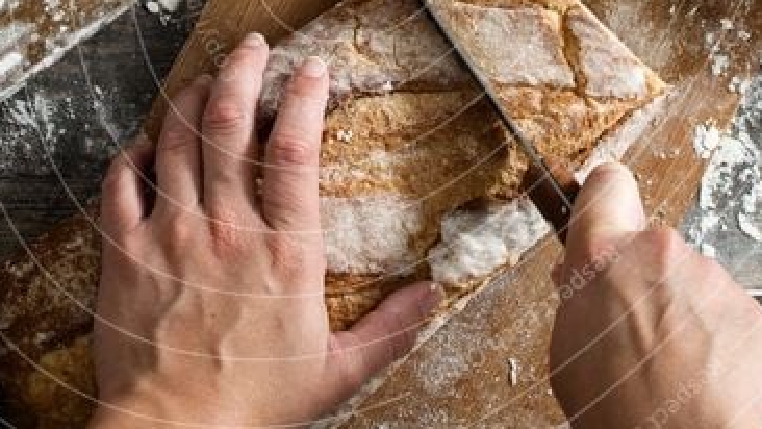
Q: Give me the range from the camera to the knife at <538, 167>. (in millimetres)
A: 799 mm
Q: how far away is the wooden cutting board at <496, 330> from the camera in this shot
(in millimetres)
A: 854 mm
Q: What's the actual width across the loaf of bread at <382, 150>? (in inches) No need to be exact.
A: 5 in
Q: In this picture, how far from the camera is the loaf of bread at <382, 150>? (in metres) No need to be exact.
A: 0.83 m
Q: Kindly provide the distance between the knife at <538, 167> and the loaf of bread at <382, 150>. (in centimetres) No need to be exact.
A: 7 cm
